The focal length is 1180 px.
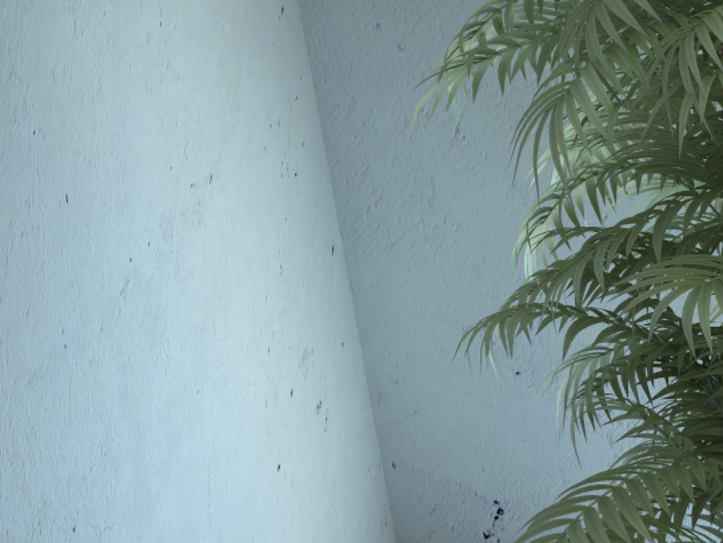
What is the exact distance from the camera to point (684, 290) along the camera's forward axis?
1137mm

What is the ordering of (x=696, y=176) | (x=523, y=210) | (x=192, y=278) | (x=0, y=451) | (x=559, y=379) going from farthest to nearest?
(x=559, y=379) > (x=523, y=210) > (x=192, y=278) > (x=0, y=451) > (x=696, y=176)

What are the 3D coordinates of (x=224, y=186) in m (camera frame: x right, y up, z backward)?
(-0.26, 0.16, -2.25)

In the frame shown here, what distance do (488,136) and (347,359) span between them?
2.37ft

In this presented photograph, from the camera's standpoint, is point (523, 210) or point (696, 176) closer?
point (696, 176)

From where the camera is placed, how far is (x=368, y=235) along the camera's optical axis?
2819 mm

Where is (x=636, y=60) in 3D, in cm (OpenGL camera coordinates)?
(31, 24, -133)

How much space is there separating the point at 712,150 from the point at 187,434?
1.15 metres

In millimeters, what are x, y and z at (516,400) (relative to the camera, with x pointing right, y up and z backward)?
(390, -324, -2973)

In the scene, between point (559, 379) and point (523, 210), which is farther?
point (559, 379)

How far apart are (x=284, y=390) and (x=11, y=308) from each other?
3.31ft

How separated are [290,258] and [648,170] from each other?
3.89 ft

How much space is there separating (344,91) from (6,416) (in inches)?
47.2

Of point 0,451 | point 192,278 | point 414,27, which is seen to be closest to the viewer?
point 0,451

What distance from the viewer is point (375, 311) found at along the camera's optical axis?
295cm

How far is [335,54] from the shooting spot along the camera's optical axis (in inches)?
101

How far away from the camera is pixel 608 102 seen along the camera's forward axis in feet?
4.17

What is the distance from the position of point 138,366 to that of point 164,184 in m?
0.31

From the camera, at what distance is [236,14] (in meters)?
2.25

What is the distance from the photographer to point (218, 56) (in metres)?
2.19

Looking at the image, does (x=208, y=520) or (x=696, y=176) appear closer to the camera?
(x=696, y=176)

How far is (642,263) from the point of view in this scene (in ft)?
4.80

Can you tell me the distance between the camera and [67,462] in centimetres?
183
